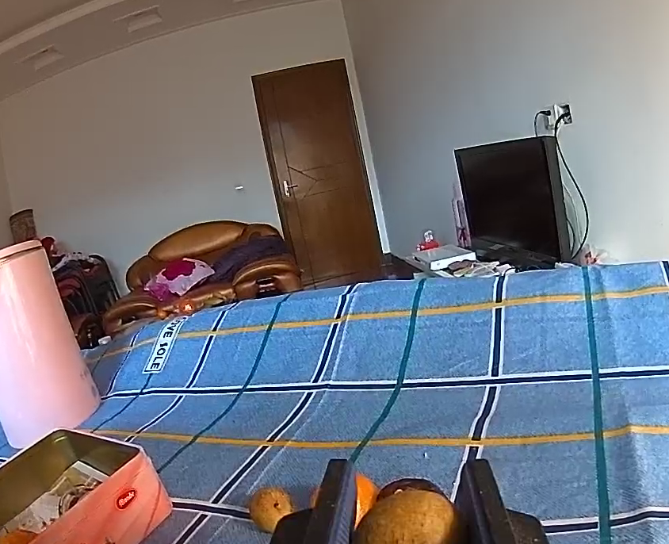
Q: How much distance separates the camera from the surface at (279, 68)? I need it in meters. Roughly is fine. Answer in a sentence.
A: The camera is separated from the surface at (279, 68) by 4.32 meters.
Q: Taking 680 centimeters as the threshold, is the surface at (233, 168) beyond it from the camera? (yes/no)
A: no
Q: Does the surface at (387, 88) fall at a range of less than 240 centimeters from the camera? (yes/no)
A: no
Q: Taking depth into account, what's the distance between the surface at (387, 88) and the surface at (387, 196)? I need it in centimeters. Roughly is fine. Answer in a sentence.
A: The real-world distance between the surface at (387, 88) and the surface at (387, 196) is approximately 108 centimeters.
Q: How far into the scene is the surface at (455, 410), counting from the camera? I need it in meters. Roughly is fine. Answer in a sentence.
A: The range from the camera to the surface at (455, 410) is 0.33 meters.
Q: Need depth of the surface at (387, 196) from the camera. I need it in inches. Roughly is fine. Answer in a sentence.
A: Relative to the camera, the surface at (387, 196) sits at a depth of 172 inches.
